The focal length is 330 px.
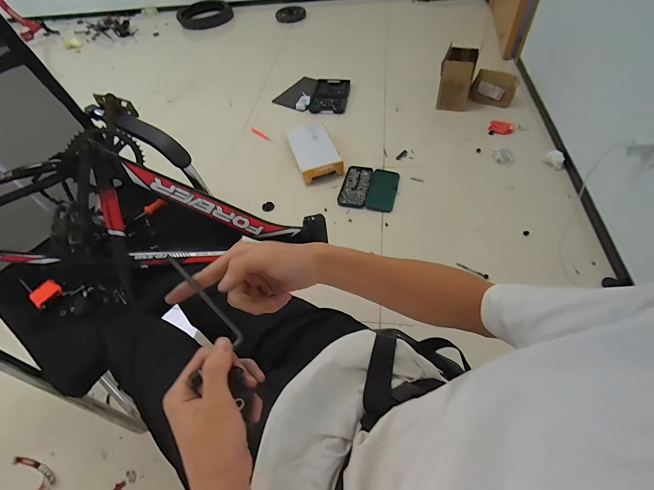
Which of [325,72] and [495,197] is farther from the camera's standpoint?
[325,72]

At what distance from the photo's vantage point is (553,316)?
0.301 m

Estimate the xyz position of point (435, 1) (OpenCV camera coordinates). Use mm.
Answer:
(723, -1622, 2213)

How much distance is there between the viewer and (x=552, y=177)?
1413 millimetres

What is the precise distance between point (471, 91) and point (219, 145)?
137.9 cm

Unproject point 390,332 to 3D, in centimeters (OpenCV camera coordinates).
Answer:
(12.9, 17.8, 67.4)

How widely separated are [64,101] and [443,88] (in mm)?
1544

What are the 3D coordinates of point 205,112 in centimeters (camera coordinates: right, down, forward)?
(-74.9, -81.4, 204.5)

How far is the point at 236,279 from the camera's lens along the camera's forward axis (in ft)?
1.043

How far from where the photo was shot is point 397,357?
470 millimetres

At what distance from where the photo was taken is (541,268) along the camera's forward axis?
1183 millimetres

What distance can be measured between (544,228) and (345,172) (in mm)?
840

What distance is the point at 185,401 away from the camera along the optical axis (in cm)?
28.2

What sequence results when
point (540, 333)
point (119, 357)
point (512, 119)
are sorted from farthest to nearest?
point (512, 119), point (119, 357), point (540, 333)

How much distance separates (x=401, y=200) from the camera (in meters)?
1.422

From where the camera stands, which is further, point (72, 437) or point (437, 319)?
point (72, 437)

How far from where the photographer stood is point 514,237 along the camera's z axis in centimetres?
128.1

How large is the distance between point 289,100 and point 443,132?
0.895m

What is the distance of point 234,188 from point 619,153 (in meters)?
1.495

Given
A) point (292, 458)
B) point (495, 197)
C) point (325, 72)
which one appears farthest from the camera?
point (325, 72)

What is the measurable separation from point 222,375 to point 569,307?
0.309m

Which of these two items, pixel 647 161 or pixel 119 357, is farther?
pixel 647 161

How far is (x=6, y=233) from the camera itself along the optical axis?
0.743 m
